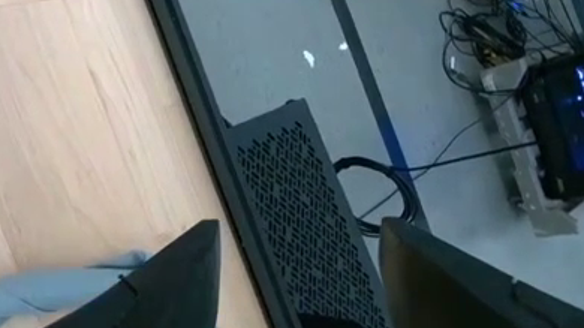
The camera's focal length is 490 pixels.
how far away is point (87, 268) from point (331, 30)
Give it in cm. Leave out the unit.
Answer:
155.5
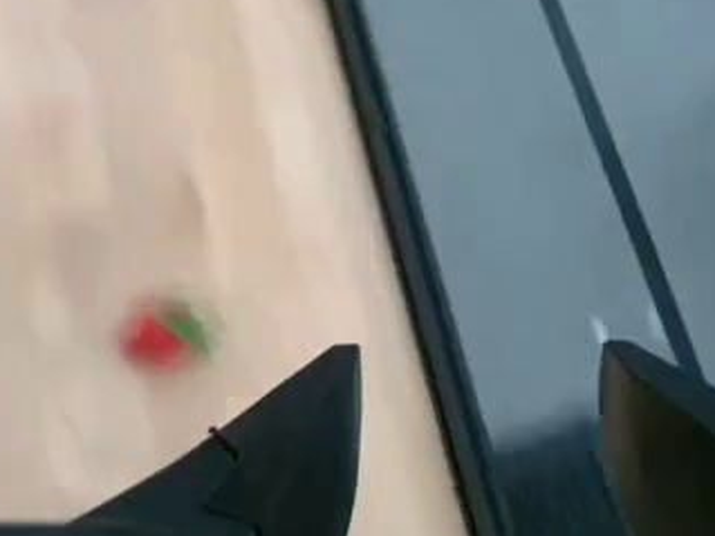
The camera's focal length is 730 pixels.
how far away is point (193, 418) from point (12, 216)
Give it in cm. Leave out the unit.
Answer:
14.1
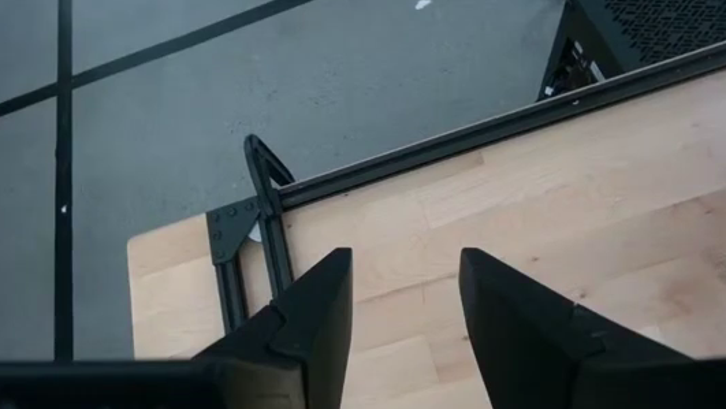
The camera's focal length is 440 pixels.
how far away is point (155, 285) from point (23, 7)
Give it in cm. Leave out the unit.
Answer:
235.2
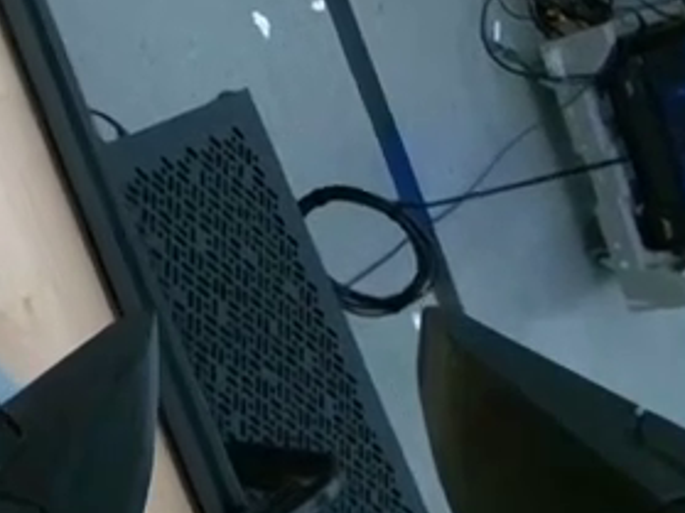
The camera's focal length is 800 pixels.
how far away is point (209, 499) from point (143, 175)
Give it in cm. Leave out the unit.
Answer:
39.3
